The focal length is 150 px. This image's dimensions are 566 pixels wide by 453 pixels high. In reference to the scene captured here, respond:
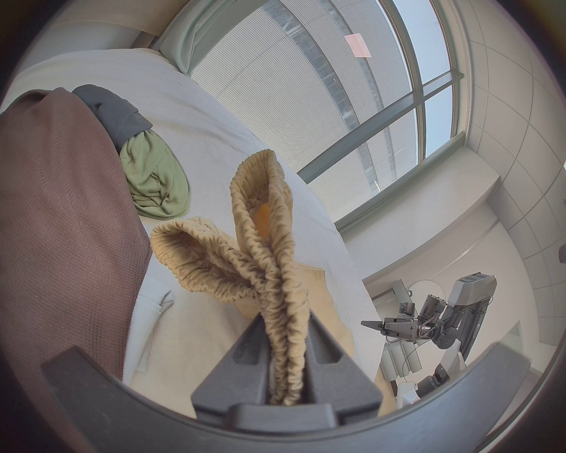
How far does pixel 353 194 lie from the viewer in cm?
187.4

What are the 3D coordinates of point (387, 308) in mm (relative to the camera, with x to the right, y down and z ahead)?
(1682, 1320, 1973)

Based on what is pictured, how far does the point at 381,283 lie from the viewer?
2.036 meters

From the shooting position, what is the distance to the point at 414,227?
5.233 ft

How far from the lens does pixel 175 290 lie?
0.452ft

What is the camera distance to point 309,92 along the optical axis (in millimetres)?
914

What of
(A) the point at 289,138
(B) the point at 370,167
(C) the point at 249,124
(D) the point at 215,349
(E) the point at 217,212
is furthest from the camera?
(B) the point at 370,167

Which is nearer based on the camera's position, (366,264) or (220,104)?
(220,104)

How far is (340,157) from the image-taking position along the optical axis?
1339 mm

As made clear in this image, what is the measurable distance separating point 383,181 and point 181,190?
2.306 metres

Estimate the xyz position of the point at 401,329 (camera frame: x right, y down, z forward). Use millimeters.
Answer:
(275, 237, 254)

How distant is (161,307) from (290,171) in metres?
1.179

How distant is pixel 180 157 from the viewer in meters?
0.243

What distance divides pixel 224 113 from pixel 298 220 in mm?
639

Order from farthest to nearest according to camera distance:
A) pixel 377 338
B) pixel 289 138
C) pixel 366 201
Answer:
pixel 366 201
pixel 289 138
pixel 377 338

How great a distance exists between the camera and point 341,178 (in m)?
1.611

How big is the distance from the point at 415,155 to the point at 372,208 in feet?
3.384

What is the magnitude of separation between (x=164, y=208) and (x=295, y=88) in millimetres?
1226

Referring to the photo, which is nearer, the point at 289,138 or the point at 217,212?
the point at 217,212

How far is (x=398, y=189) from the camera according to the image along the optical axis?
170.1 cm

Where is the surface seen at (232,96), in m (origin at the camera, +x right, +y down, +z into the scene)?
(-0.333, -0.866, 0.802)

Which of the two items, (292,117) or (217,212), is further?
(292,117)

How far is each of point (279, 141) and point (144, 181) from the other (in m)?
1.264
